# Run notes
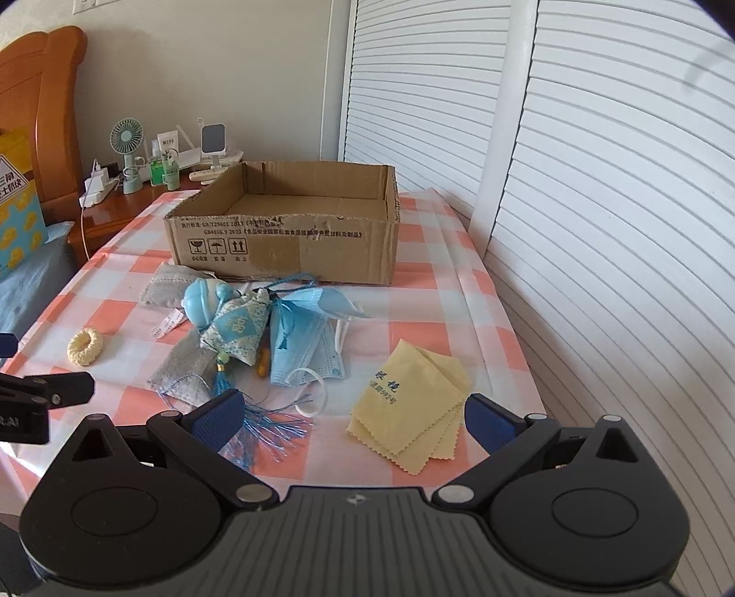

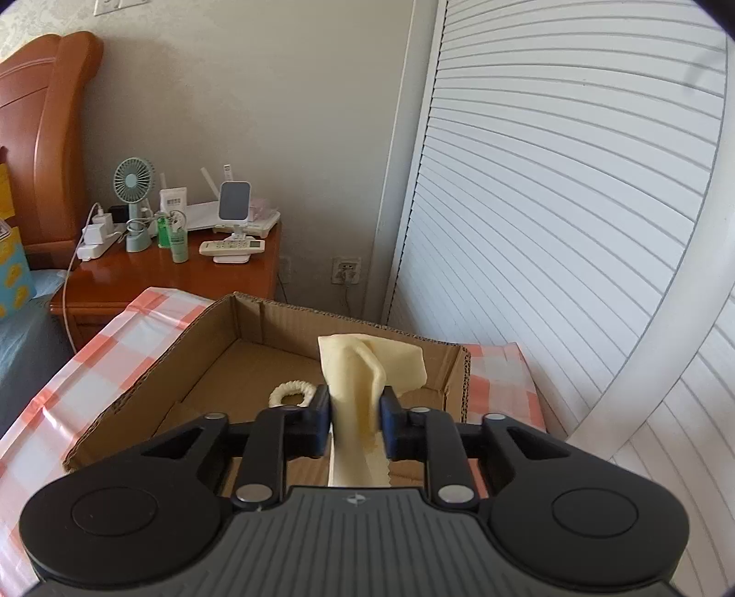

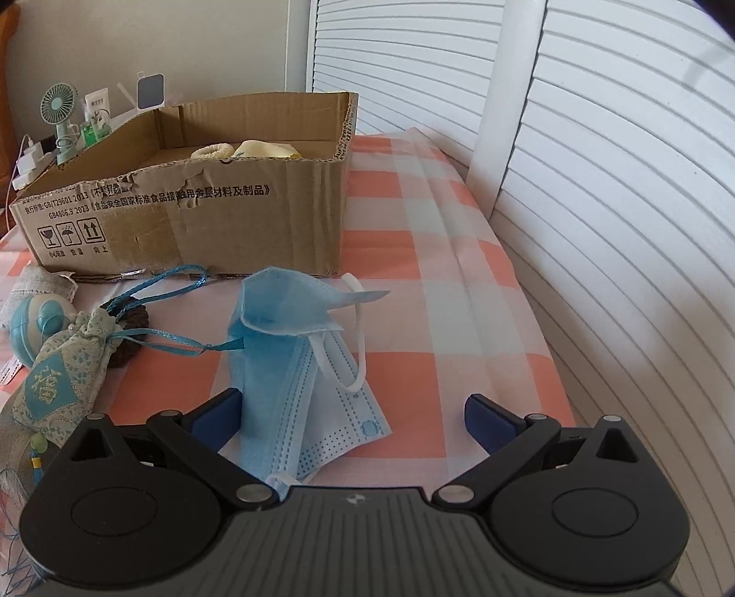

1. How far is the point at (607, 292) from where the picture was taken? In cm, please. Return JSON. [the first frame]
{"value_cm": 30.9}
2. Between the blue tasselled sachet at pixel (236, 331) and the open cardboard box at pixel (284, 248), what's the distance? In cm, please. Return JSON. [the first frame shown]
{"value_cm": 11.5}
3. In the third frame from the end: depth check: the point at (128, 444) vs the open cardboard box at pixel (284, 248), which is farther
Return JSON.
{"value": "open cardboard box at pixel (284, 248)"}
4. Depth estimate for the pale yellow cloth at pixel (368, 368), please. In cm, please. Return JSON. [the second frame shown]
{"value_cm": 12.9}
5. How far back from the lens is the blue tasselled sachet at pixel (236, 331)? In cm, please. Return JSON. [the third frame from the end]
{"value_cm": 26.0}
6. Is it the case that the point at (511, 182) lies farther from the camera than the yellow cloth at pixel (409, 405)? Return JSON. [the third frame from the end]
{"value": true}
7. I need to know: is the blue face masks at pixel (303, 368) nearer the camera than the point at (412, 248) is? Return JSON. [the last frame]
{"value": true}
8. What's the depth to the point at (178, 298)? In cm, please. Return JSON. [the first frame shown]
{"value_cm": 32.0}
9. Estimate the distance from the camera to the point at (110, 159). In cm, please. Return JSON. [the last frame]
{"value_cm": 25.8}
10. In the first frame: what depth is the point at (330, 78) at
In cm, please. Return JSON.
{"value_cm": 92.3}
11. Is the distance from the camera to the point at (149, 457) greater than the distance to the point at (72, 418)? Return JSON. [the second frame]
{"value": false}
